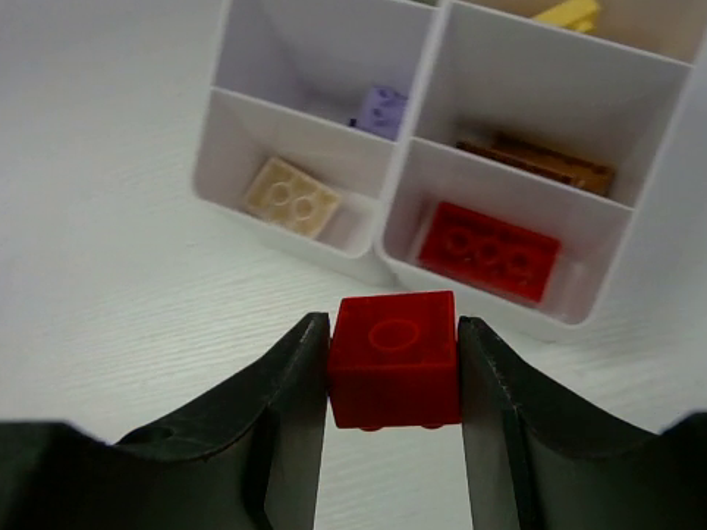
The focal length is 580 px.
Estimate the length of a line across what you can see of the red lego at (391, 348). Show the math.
True size ≈ 3.4 cm
Edge pixels: (389, 295), (395, 424)
Size in the image = √((395 − 389)² + (424 − 295)²) = 129 px
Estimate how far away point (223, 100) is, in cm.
26.4
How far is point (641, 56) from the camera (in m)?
0.207
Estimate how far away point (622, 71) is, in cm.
21.9
